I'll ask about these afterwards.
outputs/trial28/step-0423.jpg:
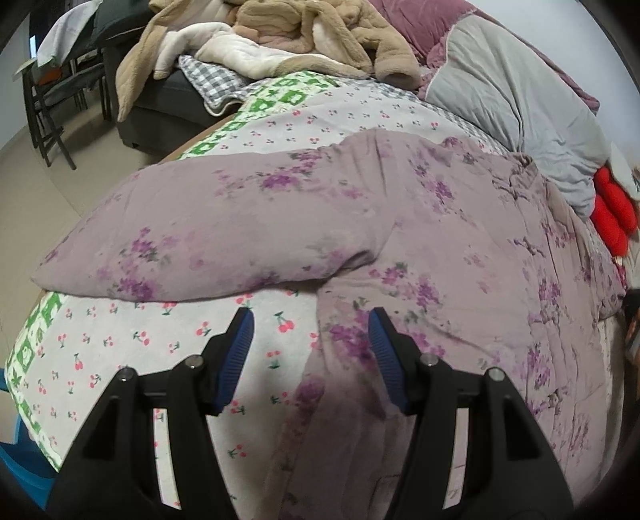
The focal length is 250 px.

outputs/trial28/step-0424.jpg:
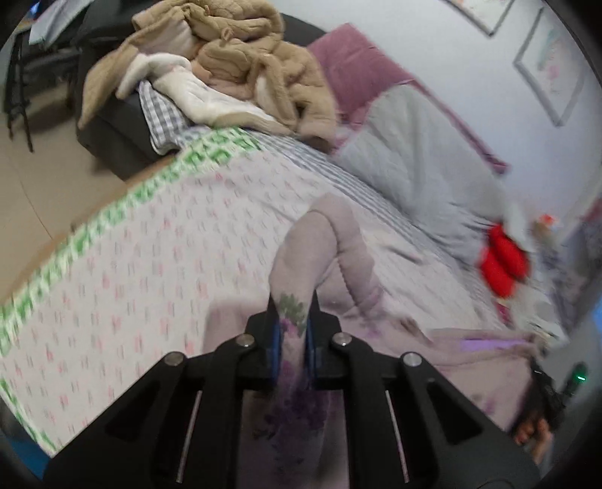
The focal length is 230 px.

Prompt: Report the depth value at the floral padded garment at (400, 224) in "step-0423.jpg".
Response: 8.3 inches

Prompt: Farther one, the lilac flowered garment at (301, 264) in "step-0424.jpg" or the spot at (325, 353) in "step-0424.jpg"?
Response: the lilac flowered garment at (301, 264) in "step-0424.jpg"

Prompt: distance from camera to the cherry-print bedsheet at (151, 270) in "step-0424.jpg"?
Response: 11.2 inches

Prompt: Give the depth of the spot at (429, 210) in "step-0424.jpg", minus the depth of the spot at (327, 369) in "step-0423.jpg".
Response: 21.9 inches

